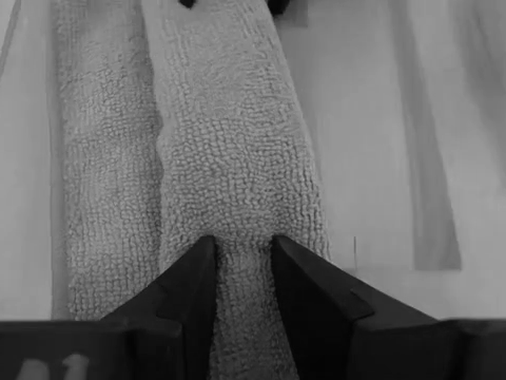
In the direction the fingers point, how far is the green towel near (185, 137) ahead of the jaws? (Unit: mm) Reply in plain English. The gripper's remaining advance to be level with the green towel near (185, 137) is 15 millimeters.
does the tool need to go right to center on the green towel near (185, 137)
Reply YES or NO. NO
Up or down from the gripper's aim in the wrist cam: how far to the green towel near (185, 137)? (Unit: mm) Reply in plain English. To bring the jaws onto the green towel near (185, 137) vertically in the wrist view, the gripper should travel 34 millimeters up.
